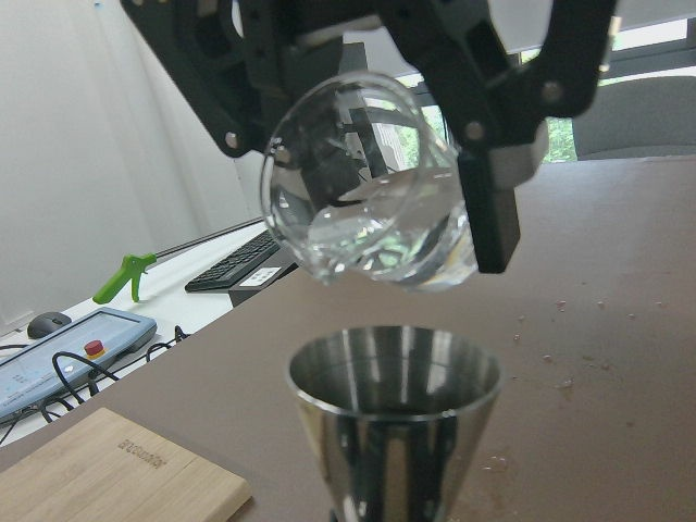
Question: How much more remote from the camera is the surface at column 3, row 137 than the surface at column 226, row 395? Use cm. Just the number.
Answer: 164.5

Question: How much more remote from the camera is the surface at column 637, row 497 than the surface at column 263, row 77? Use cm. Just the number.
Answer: 19.2

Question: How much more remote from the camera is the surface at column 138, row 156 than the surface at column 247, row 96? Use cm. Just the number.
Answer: 241.8

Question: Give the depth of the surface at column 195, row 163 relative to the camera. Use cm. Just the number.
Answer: 245.3

